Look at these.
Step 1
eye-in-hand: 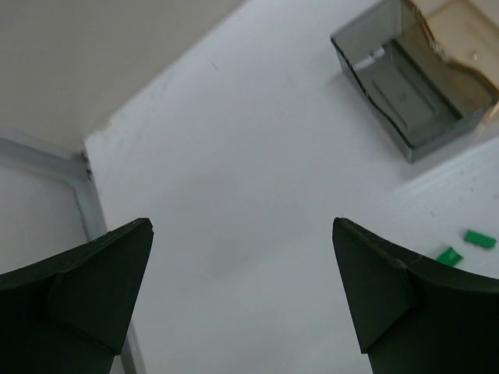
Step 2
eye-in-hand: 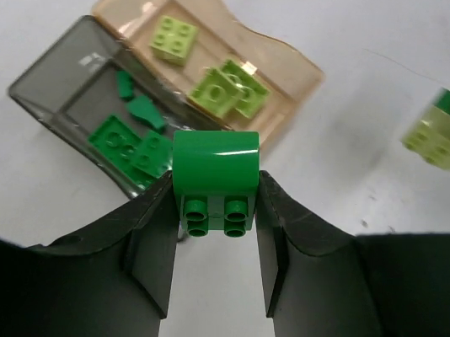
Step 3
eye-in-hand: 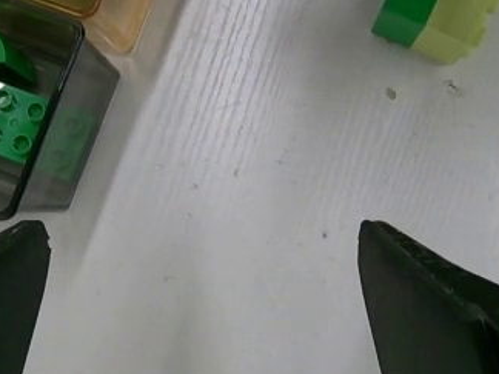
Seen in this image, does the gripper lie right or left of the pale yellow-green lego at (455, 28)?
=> left
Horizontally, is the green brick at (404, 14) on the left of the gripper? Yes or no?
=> No.
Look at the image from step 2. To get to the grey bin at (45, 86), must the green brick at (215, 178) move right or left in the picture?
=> left
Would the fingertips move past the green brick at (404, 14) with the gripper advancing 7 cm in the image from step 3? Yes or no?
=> No.
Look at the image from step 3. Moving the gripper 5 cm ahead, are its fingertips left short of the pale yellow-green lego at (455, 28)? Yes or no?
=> Yes.
